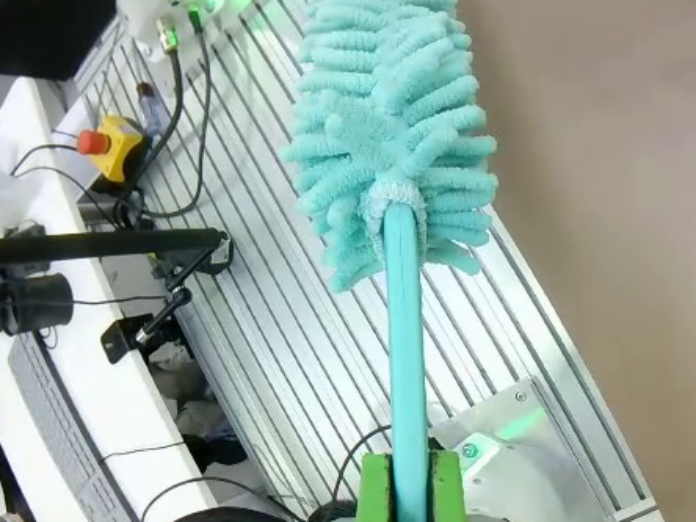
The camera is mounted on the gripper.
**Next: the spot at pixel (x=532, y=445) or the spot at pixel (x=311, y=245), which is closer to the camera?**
spot at pixel (x=532, y=445)

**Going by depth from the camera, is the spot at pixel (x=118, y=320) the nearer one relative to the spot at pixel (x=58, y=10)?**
Yep

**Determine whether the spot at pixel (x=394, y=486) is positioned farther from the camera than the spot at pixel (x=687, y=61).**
Nope

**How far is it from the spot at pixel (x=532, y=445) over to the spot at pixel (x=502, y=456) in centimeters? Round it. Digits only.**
4

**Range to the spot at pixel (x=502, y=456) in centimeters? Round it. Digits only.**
53

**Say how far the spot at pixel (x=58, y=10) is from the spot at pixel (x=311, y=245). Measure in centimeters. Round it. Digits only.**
175

